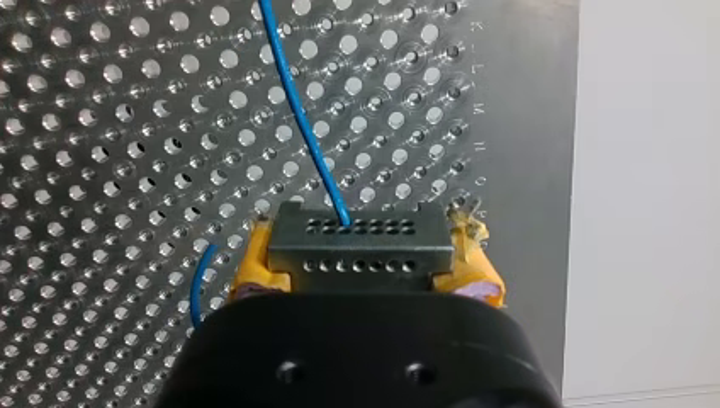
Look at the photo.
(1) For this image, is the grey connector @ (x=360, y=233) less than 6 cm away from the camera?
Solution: No
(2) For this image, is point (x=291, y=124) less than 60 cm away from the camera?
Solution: Yes
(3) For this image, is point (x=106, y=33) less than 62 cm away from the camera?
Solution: Yes
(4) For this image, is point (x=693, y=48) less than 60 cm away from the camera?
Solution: Yes
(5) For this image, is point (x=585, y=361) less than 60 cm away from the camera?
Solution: Yes
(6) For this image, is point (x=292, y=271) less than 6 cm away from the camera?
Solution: No
